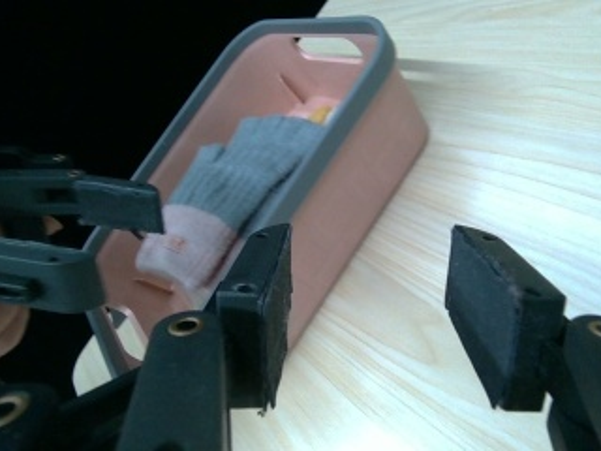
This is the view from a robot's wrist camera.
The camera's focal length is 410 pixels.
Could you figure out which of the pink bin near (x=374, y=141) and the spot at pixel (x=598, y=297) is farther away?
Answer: the pink bin near (x=374, y=141)
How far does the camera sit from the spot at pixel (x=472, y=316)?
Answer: around 8.8 cm
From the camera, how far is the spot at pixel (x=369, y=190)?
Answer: around 27.2 cm
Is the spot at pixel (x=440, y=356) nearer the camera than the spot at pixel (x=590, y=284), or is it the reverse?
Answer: the spot at pixel (x=590, y=284)
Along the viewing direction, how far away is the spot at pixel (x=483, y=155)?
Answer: around 26.2 cm
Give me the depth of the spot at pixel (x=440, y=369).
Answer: around 21.8 cm
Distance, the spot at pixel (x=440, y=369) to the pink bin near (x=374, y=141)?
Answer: around 14.0 cm
